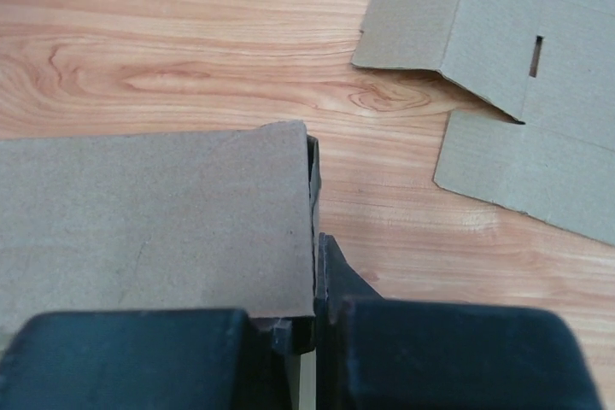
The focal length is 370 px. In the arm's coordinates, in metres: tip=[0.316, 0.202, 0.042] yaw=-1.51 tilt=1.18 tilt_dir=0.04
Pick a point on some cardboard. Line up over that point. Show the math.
Cardboard: at (566, 61)
Spot straight below the gripper: (294, 258)
Offset right in the picture ~ 0.161 m
Offset up in the picture ~ 0.116 m
Picture right, in the arm's axes = (cos(yaw), sin(yaw)) = (cos(-1.51), sin(-1.51)) = (0.061, -0.998)
Picture up, in the arm's axes = (-sin(yaw), cos(yaw)) = (0.998, 0.061)
Move = offset right * picture right + offset up * picture up = 0.161 * (0.061, -0.998) + 0.116 * (0.998, 0.061) = (0.126, -0.154) m
Target = tip + move = (0.316, 0.202) + (0.126, -0.154) = (0.442, 0.048) m
Length of the move = sqrt(0.126**2 + (-0.154)**2) = 0.199 m
Already lined up (within 0.02 m)? 0.199 >= 0.02, so no
